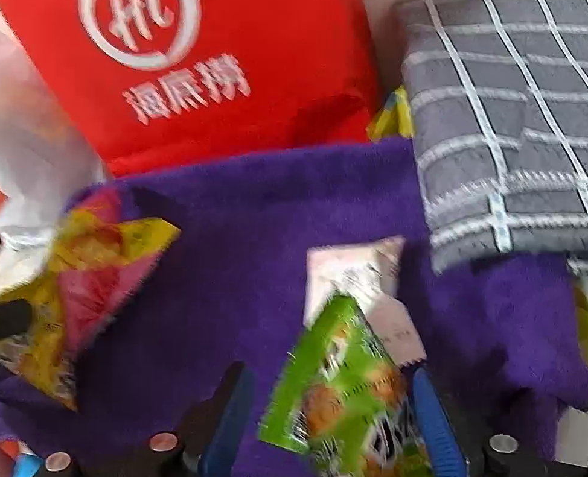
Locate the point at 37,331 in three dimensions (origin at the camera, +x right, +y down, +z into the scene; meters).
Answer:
(-0.153, 0.049, 0.176)

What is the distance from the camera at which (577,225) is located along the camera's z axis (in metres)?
0.115

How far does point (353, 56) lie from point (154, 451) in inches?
8.12

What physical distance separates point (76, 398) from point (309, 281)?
16.8 centimetres

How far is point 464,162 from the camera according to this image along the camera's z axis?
0.483ft

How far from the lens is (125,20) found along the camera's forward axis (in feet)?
0.601

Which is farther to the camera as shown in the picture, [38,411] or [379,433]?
[38,411]

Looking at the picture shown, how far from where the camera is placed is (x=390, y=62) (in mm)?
288

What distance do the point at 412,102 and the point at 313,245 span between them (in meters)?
0.099

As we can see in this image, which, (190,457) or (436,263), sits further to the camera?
(436,263)

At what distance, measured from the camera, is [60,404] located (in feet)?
0.638

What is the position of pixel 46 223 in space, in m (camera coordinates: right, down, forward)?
(-0.260, -0.022, 0.328)

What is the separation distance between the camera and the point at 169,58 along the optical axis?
0.204m

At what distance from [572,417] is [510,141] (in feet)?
0.412

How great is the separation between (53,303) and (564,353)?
252 mm

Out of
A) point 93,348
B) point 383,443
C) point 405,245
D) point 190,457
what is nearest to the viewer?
point 190,457

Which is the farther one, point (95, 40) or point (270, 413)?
point (95, 40)

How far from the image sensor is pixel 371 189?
0.209 m

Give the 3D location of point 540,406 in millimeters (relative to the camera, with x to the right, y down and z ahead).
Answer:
(81, 54, 94)

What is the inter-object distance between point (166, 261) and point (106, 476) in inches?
7.52

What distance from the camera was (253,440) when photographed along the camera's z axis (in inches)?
5.87

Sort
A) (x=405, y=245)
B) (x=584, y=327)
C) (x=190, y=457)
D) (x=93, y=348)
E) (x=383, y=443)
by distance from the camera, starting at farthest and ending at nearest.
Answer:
(x=93, y=348)
(x=405, y=245)
(x=584, y=327)
(x=383, y=443)
(x=190, y=457)

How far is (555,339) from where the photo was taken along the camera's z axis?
0.102m
